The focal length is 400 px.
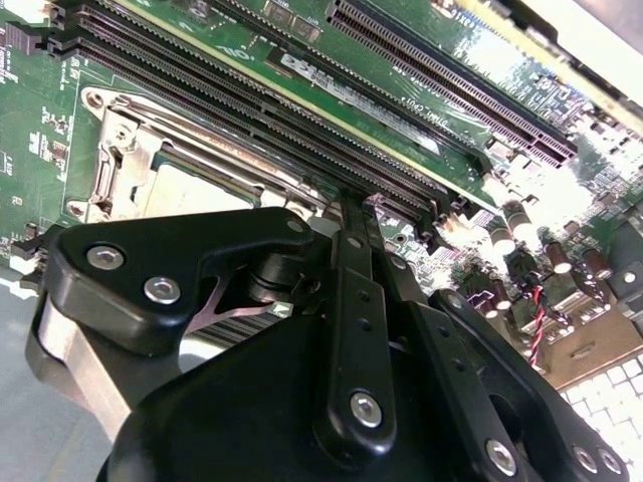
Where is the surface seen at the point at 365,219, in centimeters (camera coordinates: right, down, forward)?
(1.6, -0.7, 14.0)

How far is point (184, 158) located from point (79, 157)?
44 mm

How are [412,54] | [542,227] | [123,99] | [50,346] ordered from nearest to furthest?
[50,346]
[412,54]
[123,99]
[542,227]

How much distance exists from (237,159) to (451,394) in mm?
109

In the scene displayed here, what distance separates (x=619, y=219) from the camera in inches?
5.99

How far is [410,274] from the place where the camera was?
0.125 meters

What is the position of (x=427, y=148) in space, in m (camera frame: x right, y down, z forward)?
(0.031, -0.027, 0.116)

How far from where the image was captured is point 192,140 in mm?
142

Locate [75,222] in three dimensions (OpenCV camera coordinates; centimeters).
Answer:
(-11.0, -0.7, 17.7)

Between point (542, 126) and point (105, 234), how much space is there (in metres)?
0.124

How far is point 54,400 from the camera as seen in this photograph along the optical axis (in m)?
0.178

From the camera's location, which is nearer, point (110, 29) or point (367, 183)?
point (110, 29)

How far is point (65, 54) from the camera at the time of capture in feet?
0.385

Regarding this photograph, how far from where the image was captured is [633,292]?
15.0 cm

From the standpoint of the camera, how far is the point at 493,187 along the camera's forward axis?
0.413 ft

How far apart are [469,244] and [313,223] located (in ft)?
0.245

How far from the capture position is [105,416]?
65 millimetres

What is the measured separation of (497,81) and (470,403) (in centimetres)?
9.8

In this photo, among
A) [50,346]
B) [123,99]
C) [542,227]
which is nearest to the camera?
[50,346]

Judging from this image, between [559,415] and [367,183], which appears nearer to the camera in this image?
[559,415]

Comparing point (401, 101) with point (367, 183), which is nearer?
point (401, 101)

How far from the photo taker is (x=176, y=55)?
0.405 feet

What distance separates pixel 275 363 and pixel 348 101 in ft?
0.242
